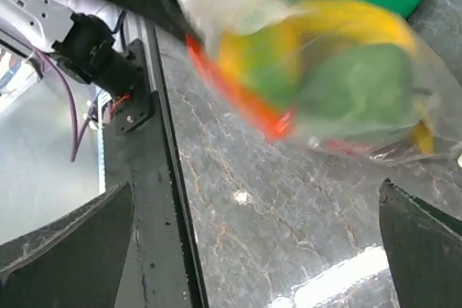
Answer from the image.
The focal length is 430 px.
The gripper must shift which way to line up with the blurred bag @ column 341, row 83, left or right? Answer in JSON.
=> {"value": "right"}
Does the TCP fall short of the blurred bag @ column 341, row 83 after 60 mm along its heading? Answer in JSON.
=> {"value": true}
